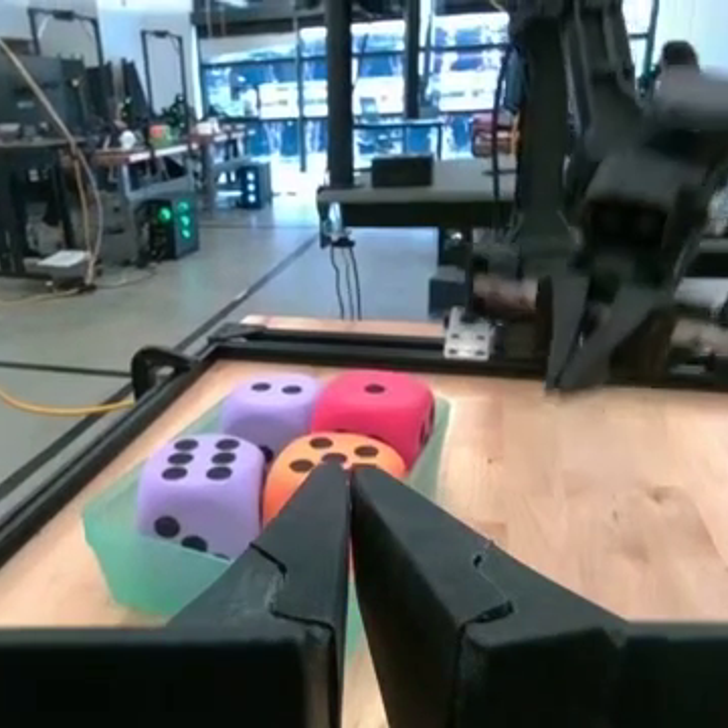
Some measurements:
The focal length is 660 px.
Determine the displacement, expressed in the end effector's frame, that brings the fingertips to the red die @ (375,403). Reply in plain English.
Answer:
Using the gripper's own axes, the move from the fingertips to the red die @ (375,403) is 5.2 centimetres to the right, 12.3 centimetres down and 32.7 centimetres forward.
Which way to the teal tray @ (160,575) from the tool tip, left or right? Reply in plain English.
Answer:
Left, as far as I can tell.
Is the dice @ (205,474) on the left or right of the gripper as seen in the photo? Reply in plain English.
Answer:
Going by the photo, left.
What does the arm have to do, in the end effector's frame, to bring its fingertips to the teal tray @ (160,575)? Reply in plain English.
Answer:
You'd move 8.4 centimetres to the left, 19.0 centimetres down and 22.5 centimetres forward.
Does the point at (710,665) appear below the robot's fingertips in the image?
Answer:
Yes.
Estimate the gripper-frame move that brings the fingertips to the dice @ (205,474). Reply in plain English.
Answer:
The fingertips will meet the dice @ (205,474) after a gripper-frame move of 6.1 centimetres to the left, 14.6 centimetres down and 26.8 centimetres forward.
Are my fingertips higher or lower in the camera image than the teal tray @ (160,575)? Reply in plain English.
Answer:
The fingertips are higher in the camera image.
